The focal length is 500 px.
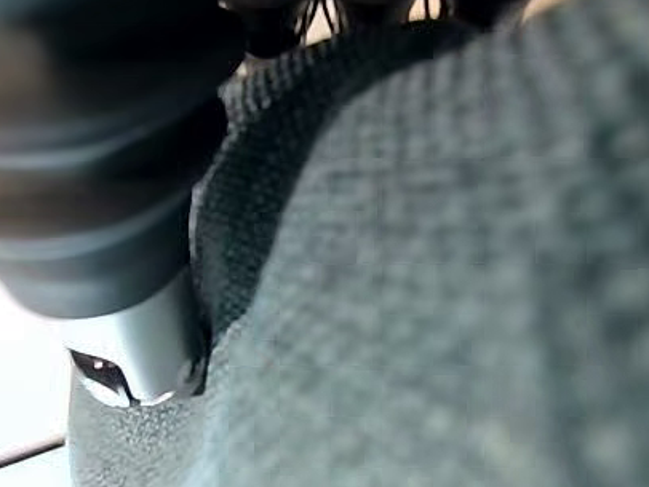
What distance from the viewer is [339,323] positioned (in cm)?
6.8

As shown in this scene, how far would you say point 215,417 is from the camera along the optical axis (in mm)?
81

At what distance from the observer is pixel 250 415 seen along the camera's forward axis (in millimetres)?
72

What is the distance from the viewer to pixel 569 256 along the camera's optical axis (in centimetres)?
5.6

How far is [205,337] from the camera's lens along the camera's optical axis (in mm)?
91

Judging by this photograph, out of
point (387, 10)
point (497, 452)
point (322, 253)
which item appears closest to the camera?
point (497, 452)

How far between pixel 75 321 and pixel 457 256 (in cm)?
5.5

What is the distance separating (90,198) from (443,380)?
1.80 inches

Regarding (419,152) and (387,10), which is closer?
(419,152)

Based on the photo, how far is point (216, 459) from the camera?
2.93 inches

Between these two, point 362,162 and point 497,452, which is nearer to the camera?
point 497,452

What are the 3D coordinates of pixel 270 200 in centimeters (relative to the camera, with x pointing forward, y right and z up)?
(8.5, -0.9, 0.7)

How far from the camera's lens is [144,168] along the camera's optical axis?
0.060m

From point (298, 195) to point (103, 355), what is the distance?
0.138 ft

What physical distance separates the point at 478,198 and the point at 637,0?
2.6 cm

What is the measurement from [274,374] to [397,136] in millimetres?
38

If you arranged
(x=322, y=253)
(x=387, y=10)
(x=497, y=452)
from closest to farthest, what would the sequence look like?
(x=497, y=452)
(x=322, y=253)
(x=387, y=10)

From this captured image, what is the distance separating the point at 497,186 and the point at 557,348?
2.0 cm

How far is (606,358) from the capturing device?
5.1 centimetres

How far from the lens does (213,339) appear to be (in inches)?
3.56

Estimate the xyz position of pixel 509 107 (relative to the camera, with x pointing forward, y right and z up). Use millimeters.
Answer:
(66, 22, 16)

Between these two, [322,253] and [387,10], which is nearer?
[322,253]

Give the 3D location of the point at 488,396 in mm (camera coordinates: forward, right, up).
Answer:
(54, 16, -16)
